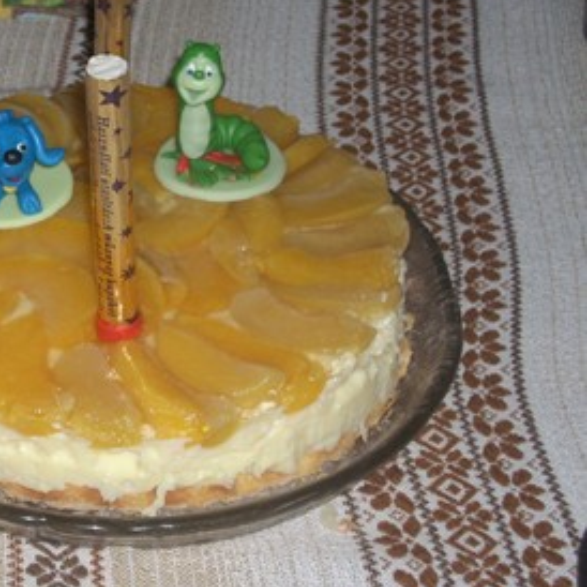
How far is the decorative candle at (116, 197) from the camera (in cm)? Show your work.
Edges: (105, 55), (118, 340)
Actual size ≈ 11.4 cm
Size in pixels = √((118 − 105)² + (340 − 55)²) = 285 px
Focal length ≈ 2010 px
Depth = focal length × actual size ÷ size in pixels = 2010 × 11.4 ÷ 285 = 80.4 cm
